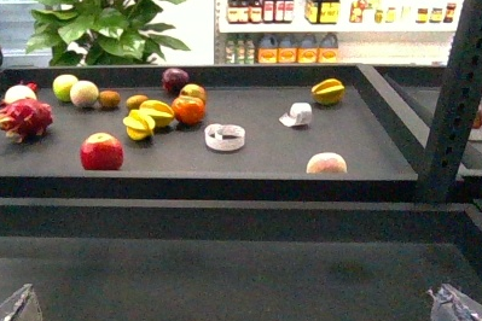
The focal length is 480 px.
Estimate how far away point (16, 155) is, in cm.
114.6
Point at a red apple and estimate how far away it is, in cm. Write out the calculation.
Position in the image: (102, 152)
Edges: (80, 151), (122, 151)
Span in pixels = 122 − 80 = 42 px
Real span ≈ 9.1 cm
Depth = focal length × real span / span in pixels = 480 × 9.1 / 42 = 104.0 cm
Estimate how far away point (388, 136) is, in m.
1.186
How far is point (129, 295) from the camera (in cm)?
73.7
